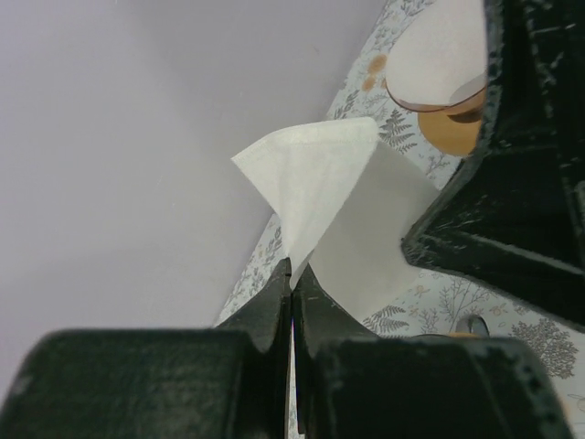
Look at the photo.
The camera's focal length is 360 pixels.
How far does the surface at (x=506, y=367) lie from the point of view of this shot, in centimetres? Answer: Its depth is about 3.1 centimetres.
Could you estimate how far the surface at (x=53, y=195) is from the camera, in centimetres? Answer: 51.5 centimetres or so.
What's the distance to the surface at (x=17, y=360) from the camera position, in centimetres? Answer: About 56.8 centimetres.
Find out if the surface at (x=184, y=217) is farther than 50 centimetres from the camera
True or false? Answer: true
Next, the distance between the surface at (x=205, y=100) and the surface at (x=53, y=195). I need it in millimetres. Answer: Roughly 269 millimetres in a straight line.
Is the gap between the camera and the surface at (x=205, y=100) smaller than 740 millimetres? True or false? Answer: true
